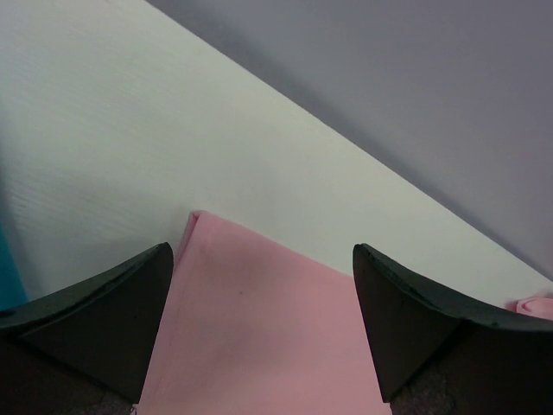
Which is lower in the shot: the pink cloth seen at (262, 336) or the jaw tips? the pink cloth seen at (262, 336)
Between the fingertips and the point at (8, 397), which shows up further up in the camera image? the fingertips
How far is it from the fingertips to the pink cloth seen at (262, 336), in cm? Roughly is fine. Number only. 8
